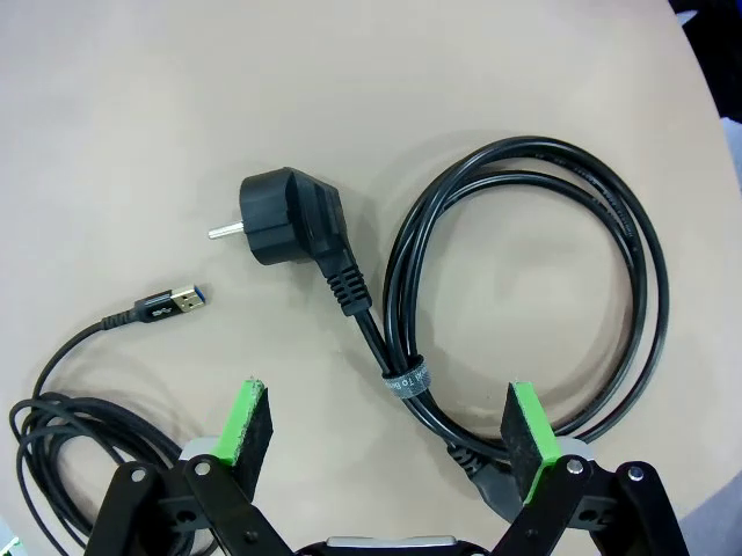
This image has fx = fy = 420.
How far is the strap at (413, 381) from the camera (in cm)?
17.4
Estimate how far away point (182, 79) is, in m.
0.17
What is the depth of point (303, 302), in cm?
18.6
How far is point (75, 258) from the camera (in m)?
0.18
